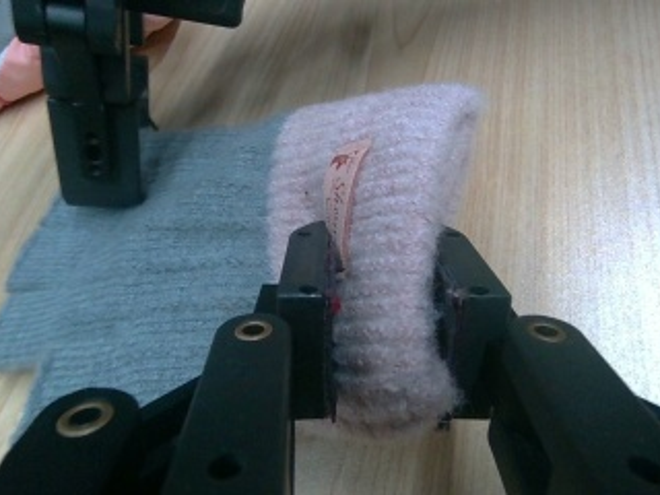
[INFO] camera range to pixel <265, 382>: 2.4 in
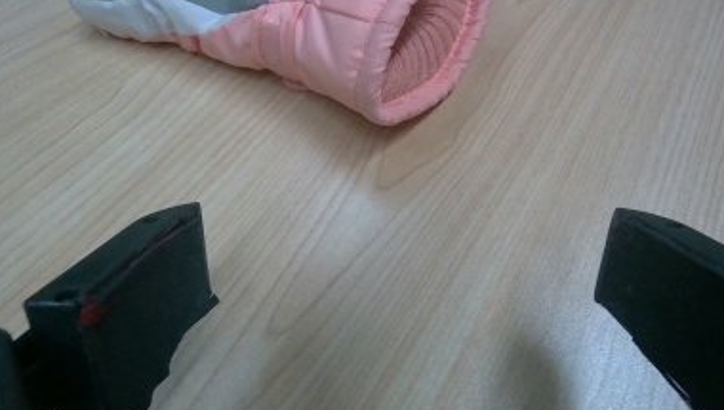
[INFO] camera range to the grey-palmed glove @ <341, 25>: 5.3 in
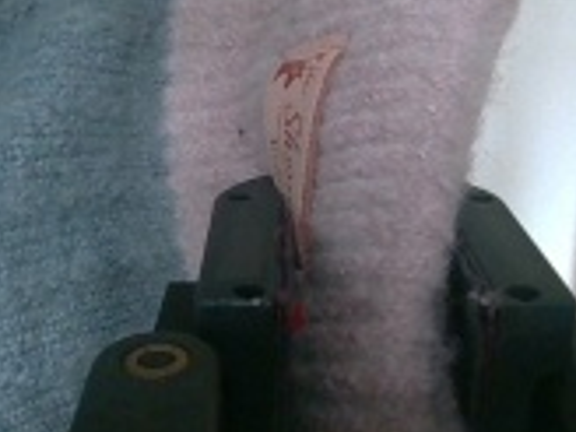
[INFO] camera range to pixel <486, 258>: 3.3 in
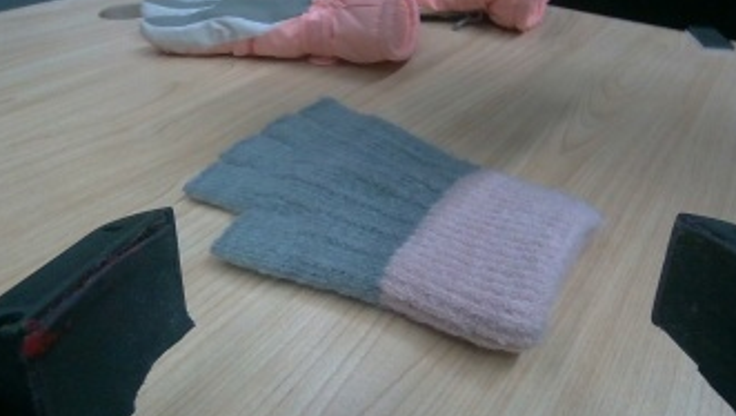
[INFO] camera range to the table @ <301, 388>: 5.5 in
